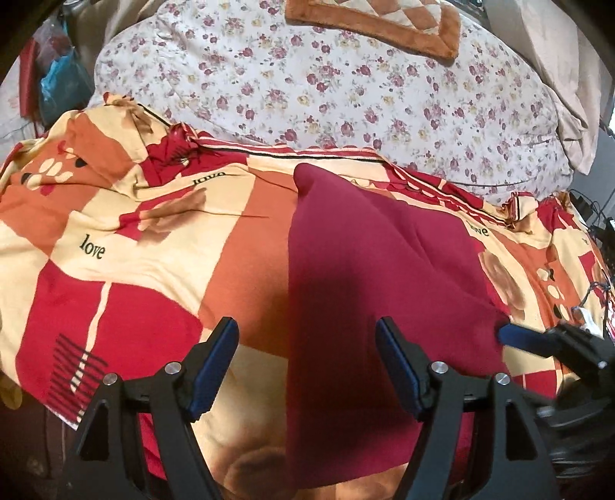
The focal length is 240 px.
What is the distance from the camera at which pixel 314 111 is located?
0.394 m

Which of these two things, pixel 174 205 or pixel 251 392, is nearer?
pixel 251 392

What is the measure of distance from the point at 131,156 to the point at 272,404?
43.2cm

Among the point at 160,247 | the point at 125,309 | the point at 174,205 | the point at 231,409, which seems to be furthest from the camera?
the point at 174,205

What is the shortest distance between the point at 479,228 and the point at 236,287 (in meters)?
0.452

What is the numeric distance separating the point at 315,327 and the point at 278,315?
72mm

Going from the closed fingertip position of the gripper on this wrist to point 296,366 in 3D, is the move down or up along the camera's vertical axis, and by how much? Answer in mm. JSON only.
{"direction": "down", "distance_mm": 27}

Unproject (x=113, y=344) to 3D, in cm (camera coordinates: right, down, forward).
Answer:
(-17.3, 7.6, 14.6)

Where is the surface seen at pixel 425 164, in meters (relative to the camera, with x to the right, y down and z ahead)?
(0.250, -0.198, 0.430)

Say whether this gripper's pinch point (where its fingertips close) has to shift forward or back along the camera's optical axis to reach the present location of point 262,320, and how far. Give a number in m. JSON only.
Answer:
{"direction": "forward", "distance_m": 0.064}

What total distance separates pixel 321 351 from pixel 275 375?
0.065 meters

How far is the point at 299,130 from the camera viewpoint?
16.09 inches

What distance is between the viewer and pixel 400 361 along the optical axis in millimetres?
80

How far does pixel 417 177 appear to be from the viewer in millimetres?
427

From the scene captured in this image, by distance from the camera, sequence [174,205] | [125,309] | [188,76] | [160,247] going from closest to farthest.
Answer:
[125,309]
[160,247]
[174,205]
[188,76]

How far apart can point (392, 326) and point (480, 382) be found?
4.9 cm

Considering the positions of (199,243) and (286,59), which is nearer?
(199,243)

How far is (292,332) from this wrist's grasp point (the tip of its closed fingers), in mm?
16

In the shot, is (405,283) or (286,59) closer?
(405,283)

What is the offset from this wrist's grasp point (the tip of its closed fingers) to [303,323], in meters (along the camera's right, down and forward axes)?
(-0.002, 0.005, 0.008)

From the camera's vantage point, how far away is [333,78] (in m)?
0.367

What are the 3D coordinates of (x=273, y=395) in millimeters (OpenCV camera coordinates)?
(-26, 106, 159)

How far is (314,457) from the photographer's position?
0.291ft

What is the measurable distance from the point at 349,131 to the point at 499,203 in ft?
1.440

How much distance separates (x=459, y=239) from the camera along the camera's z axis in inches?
7.98

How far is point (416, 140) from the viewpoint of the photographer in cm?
41.1

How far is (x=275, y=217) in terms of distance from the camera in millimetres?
289
